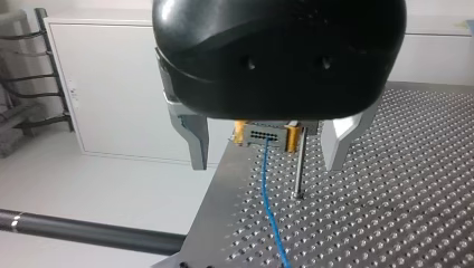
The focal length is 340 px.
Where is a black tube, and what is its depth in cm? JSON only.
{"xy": [84, 235], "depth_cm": 47.3}
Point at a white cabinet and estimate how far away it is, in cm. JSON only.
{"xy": [122, 95], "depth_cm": 164.5}
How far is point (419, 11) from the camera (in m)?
1.309
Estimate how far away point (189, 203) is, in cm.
153.4
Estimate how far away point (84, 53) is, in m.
1.560
